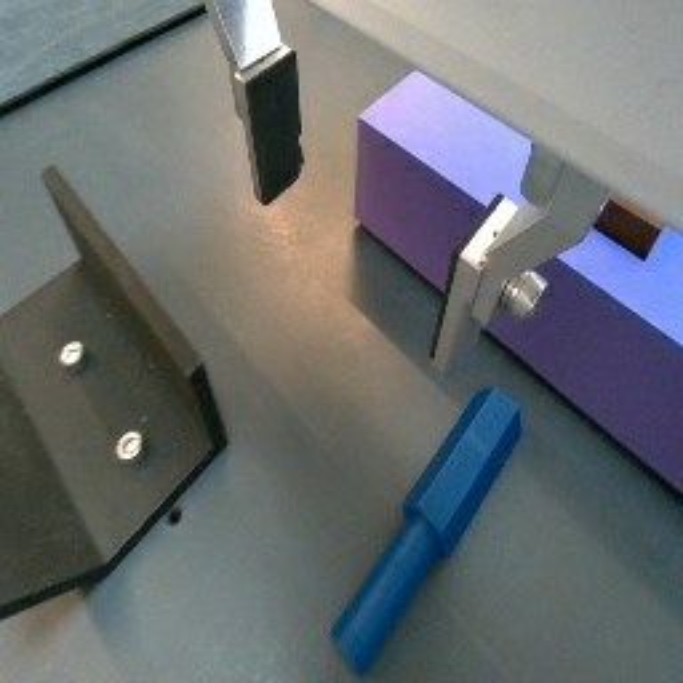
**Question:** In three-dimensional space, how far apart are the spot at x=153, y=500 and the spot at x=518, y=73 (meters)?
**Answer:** 0.164 meters.

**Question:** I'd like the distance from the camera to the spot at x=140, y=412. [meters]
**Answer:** 0.183 meters.

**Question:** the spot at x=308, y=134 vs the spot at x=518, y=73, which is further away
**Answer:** The spot at x=308, y=134.

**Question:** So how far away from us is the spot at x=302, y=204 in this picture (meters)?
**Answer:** 0.256 meters.

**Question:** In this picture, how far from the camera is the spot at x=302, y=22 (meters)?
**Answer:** 0.362 meters.

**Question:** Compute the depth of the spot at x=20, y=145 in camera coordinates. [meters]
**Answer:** 0.279 meters.

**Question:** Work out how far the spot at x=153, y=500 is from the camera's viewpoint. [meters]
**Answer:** 0.166 meters.

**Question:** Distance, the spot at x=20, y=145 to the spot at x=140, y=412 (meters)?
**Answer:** 0.201 meters.

